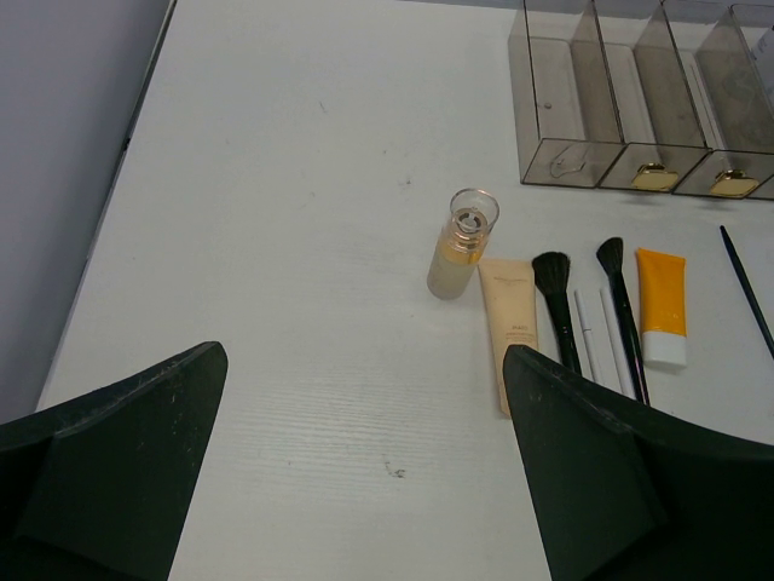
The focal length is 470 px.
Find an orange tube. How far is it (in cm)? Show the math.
Location: (662, 303)
Opposite edges: (640, 308), (685, 308)
Size in the image = 685 - 640 = 45 px
True size ≈ 3.7 cm
Distance = focal length * true size / size in the image = 470 * 3.7 / 45 = 38.6 cm
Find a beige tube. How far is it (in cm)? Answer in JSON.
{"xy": [510, 327], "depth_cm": 38.7}
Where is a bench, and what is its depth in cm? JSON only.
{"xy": [278, 145], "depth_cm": 48.6}
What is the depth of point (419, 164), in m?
0.48
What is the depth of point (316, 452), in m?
0.37
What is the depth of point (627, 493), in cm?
7.6
